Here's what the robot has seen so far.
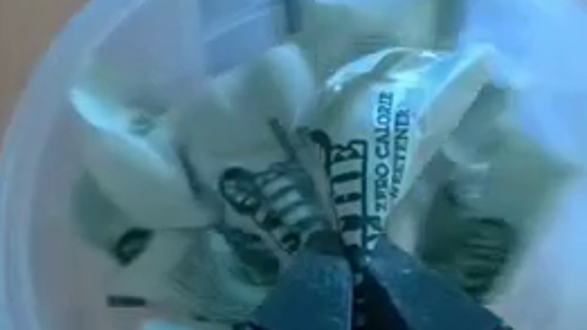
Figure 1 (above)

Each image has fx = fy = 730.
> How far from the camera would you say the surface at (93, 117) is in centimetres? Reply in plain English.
In this image, the depth of the surface at (93, 117) is roughly 11.7 cm.
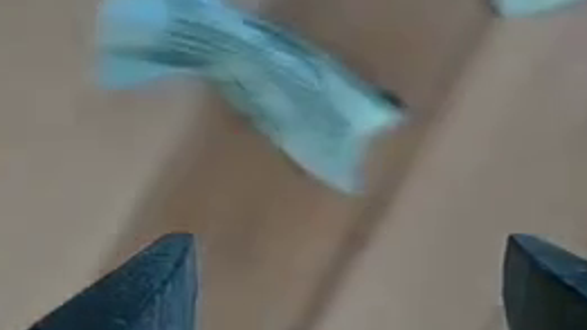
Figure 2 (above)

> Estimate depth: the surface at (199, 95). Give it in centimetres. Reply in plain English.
The surface at (199, 95) appears at a camera distance of 14.3 cm.
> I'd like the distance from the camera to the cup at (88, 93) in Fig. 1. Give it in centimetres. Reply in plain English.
The cup at (88, 93) in Fig. 1 sits 11.9 cm from the camera.
